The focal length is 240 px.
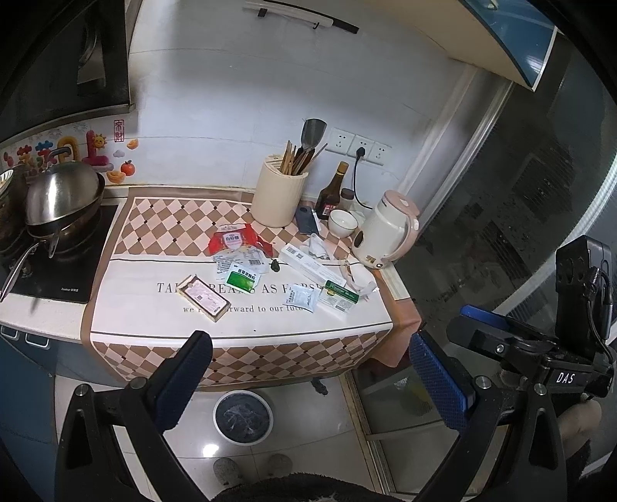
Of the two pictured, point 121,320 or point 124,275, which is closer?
point 121,320

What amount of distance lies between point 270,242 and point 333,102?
51.1 cm

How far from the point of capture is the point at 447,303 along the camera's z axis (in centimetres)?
82.6

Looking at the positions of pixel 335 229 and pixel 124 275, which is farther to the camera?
pixel 335 229

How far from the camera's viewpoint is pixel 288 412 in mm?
1064

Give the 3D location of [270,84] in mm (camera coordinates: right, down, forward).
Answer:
(-119, -528, 547)

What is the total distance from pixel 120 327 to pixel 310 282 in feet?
1.744

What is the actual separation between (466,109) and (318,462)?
1.696 m

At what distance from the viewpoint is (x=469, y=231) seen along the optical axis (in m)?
0.713

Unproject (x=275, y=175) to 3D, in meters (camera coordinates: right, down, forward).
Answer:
(-0.101, -0.255, 0.657)

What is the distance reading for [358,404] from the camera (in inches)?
45.89

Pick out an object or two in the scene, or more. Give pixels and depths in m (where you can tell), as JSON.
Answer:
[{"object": "green-and-white carton", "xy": [339, 299], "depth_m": 0.624}, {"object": "steel pan", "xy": [64, 201]}, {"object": "round bin", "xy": [242, 418], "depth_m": 0.902}]

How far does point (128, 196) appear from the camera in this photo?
0.650 meters

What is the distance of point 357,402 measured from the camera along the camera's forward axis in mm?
1174

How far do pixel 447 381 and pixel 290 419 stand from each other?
1.262m

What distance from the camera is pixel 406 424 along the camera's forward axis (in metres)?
0.842

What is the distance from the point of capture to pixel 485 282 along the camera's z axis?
2.183 feet
